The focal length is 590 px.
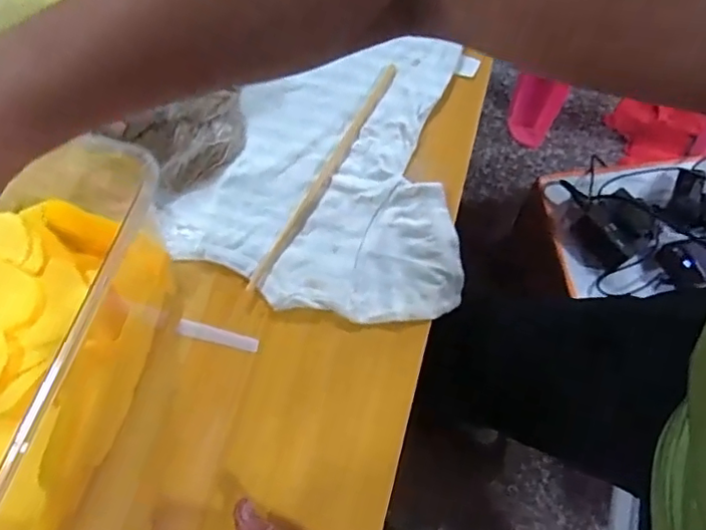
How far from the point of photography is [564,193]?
0.779 metres

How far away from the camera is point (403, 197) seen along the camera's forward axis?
0.441 metres

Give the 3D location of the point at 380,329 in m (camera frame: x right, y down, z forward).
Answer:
(0.019, 0.045, 0.412)

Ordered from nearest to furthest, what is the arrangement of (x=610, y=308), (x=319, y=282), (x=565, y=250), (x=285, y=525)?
(x=285, y=525)
(x=319, y=282)
(x=610, y=308)
(x=565, y=250)

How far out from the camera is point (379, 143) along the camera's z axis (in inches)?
18.28

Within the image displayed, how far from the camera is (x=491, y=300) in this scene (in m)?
0.604

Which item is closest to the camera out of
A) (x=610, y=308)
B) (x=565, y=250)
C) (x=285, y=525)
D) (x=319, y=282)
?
(x=285, y=525)

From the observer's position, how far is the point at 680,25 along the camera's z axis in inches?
7.88

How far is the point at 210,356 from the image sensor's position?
16.00 inches

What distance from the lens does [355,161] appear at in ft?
1.508

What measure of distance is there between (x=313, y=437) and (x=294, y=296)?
0.315 ft

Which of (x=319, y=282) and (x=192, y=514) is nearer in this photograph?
(x=192, y=514)

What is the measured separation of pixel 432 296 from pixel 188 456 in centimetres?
19.8

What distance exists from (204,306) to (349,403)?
0.123m

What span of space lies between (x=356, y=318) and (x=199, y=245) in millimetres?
129

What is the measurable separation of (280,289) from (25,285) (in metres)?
0.166

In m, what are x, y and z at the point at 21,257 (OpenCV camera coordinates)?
(-0.227, -0.005, 0.401)

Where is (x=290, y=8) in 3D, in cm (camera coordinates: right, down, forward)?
(-2.6, -10.7, 24.5)

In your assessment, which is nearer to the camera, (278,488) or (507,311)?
(278,488)

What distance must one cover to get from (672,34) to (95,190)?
1.214ft

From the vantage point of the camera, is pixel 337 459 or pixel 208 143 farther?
pixel 208 143

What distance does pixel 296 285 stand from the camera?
1.372ft

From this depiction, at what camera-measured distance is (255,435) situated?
388 mm
